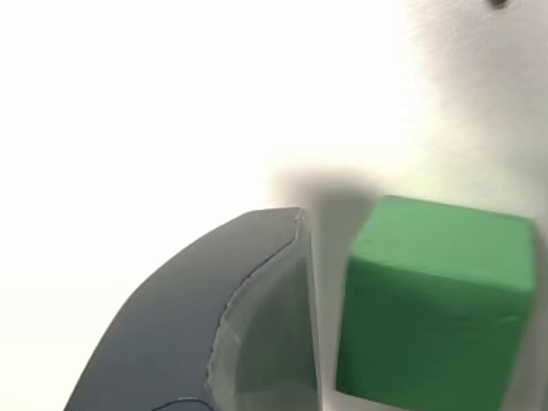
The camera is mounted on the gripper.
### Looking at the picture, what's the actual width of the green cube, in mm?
39 millimeters

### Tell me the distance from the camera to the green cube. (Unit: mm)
123 millimeters

